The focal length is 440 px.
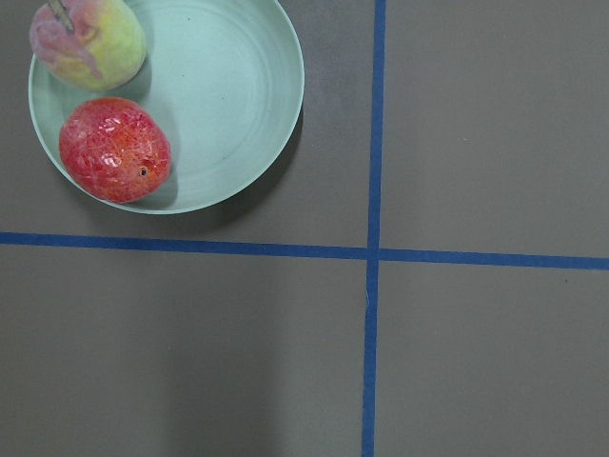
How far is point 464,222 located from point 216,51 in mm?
267

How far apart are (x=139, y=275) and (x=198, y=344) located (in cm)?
7.7

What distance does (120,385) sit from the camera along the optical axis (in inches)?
14.37

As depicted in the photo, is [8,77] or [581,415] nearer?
[581,415]

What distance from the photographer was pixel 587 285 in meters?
0.378

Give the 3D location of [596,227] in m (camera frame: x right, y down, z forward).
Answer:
(0.256, 0.000, 0.384)

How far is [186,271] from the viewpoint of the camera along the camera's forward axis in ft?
1.233

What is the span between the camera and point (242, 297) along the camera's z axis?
37.4 centimetres

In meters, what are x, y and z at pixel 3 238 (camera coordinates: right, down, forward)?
(-0.260, 0.010, 0.377)

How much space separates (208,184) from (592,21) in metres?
0.383

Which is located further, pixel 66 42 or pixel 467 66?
pixel 467 66

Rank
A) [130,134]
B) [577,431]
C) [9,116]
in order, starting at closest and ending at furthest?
[130,134], [577,431], [9,116]

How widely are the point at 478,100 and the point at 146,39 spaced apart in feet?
0.994

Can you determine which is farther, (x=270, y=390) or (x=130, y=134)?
(x=270, y=390)

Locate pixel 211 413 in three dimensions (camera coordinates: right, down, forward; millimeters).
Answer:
(-77, 155, 363)

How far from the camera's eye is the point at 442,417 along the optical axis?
365 mm

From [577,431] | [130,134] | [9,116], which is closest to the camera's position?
[130,134]

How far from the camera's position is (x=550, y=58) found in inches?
15.77

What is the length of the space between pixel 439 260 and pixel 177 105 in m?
0.266

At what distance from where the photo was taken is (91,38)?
324 mm

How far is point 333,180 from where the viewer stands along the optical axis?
1.265 ft

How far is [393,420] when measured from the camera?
0.364 m

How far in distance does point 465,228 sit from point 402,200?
6.1 cm
